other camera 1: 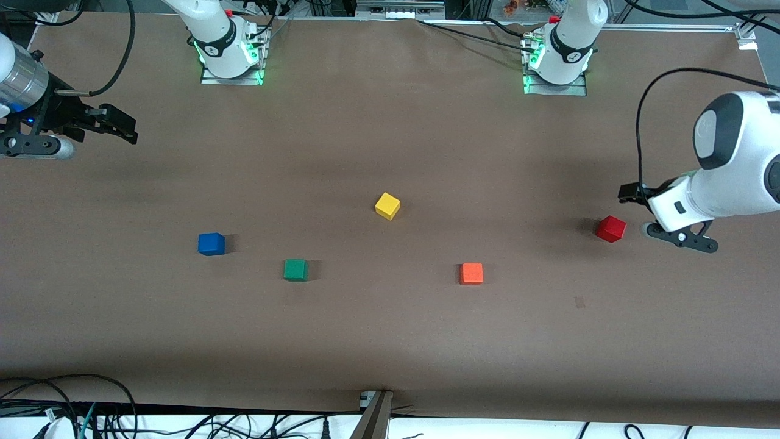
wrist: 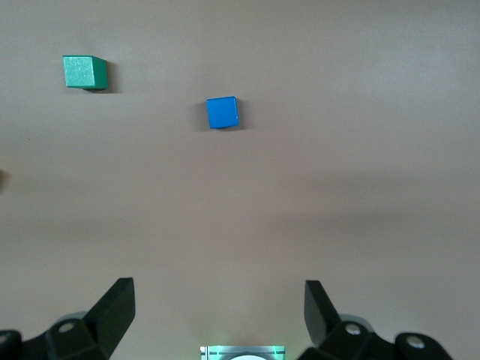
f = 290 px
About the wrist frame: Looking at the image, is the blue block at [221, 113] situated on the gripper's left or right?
Left!

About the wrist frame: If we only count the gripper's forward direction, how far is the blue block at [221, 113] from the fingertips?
Looks like 13.9 inches.

